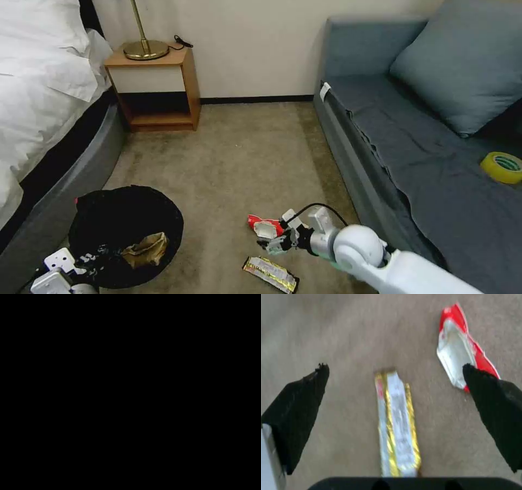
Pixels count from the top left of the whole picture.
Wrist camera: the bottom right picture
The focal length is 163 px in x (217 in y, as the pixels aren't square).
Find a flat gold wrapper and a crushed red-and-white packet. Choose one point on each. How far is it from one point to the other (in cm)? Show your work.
Flat gold wrapper: at (397, 424), depth ≈ 32.5 cm
Crushed red-and-white packet: at (461, 347), depth ≈ 32.3 cm
Offset in the image plane ≈ 17.2 cm
Depth offset = 32.5 − 32.3 = 0.2 cm
Total distance = √(offset in the image plane² + depth offset²) = √(17.2² + 0.2²) = 17.2 cm
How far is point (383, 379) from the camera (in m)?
0.364
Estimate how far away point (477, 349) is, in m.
0.353
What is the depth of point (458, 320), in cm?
35.3
